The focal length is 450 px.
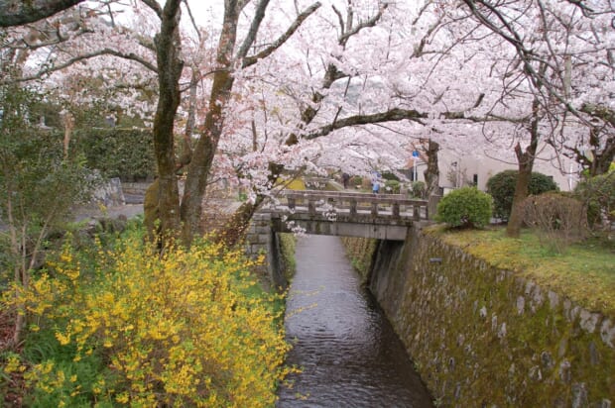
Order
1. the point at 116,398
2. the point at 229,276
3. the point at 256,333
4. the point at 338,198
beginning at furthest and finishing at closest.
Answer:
the point at 338,198 → the point at 229,276 → the point at 256,333 → the point at 116,398

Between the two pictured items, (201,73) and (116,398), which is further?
(201,73)

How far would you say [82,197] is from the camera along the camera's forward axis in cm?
570

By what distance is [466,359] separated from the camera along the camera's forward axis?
333 inches

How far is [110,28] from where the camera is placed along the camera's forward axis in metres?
8.52

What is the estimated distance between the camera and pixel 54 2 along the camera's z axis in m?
2.86

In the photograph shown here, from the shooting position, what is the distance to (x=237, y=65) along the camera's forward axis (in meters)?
7.72

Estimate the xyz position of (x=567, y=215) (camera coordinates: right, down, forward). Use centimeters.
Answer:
(495, 22, 851)

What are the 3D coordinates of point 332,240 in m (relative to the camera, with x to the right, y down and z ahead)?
(1.76, 2.52, 31.12)

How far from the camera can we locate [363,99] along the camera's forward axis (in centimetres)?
1037

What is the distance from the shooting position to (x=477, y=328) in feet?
27.6

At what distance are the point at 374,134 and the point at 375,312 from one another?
6.34 meters

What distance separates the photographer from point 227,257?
21.8 ft

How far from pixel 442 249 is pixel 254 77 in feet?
21.7

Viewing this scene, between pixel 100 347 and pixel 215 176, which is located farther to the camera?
pixel 215 176

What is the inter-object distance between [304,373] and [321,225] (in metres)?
6.23

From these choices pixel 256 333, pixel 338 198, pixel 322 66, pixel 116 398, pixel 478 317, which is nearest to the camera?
pixel 116 398

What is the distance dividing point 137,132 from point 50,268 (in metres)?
18.4

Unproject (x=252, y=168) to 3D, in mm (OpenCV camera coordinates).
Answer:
(-1382, -884, 11227)

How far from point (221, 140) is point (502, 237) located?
724 centimetres

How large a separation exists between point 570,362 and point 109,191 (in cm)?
1476

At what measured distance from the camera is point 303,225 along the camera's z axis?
52.8 ft

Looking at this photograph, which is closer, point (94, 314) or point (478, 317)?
point (94, 314)
